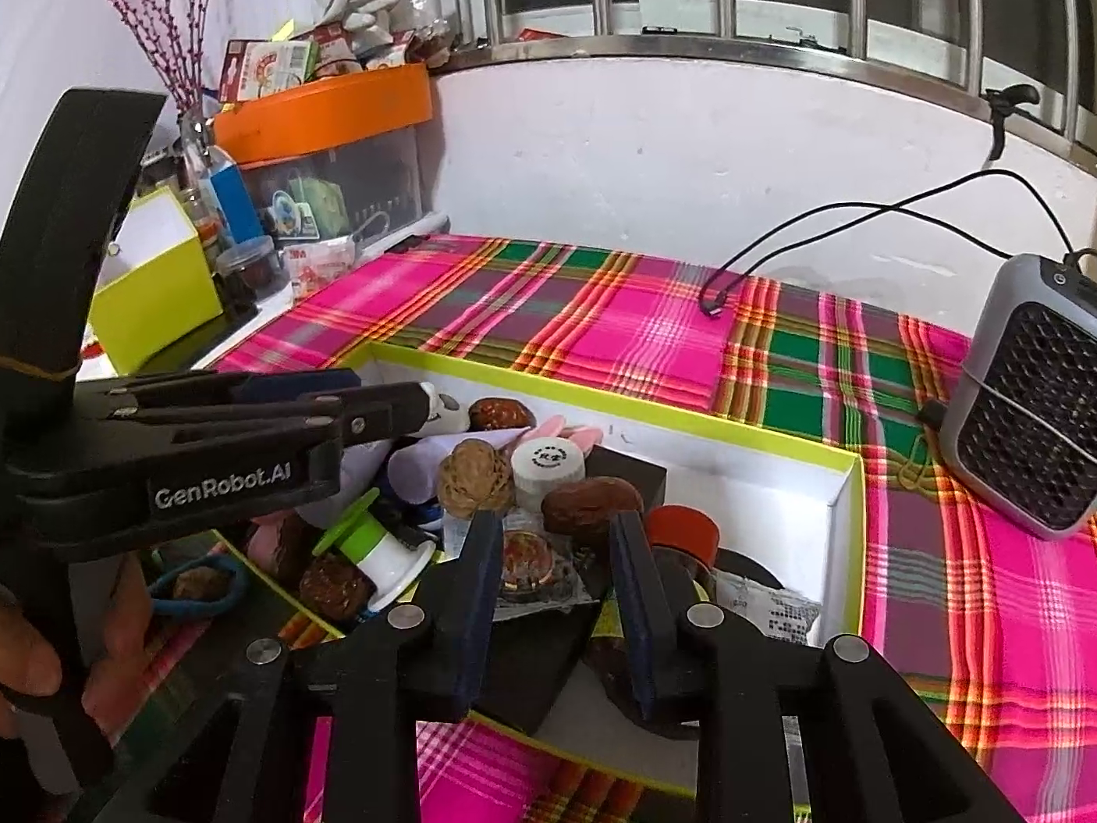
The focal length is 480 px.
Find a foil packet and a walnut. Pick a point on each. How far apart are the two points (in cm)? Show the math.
Foil packet: pixel (525, 561), depth ≈ 15.1 cm
Walnut: pixel (475, 480), depth ≈ 15.8 cm
Difference in the image plane ≈ 3.1 cm
Depth difference = 15.8 - 15.1 = 0.7 cm
Straight-line distance = √(difference in the image plane² + depth difference²) = √(3.1² + 0.7²) = 3.2 cm
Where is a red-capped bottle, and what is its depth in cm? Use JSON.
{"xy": [682, 531], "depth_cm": 14.7}
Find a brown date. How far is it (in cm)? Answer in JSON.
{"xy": [587, 498], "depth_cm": 16.1}
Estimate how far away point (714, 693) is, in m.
0.060
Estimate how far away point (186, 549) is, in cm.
19.8
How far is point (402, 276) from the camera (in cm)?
44.8
